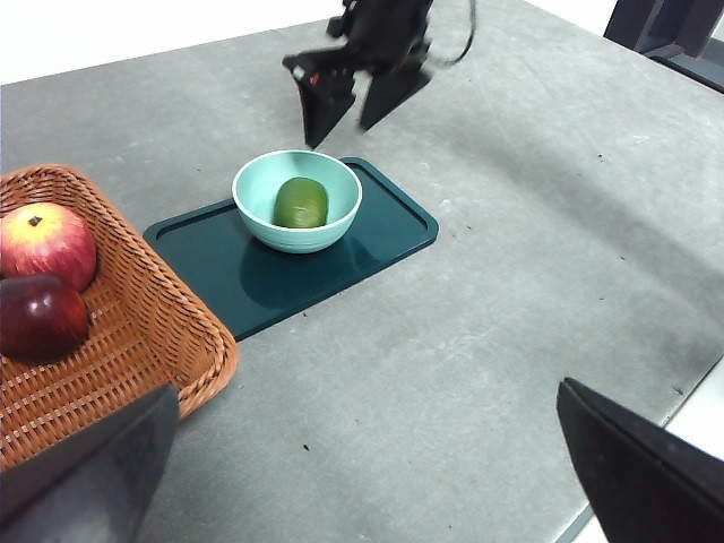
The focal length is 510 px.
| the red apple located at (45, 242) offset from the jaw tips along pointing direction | 0.266 metres |
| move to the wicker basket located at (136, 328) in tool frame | left: 0.190 metres, then down: 0.118 metres, then forward: 0.269 metres |
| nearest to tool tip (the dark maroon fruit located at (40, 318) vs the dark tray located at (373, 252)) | the dark maroon fruit |
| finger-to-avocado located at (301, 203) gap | 0.383 metres |
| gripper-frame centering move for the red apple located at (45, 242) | left: 0.245 metres, then down: 0.044 metres |
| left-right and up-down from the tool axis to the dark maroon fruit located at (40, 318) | left: 0.229 metres, then down: 0.084 metres |
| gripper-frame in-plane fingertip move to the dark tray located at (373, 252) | right: 0.002 metres, then down: 0.090 metres |
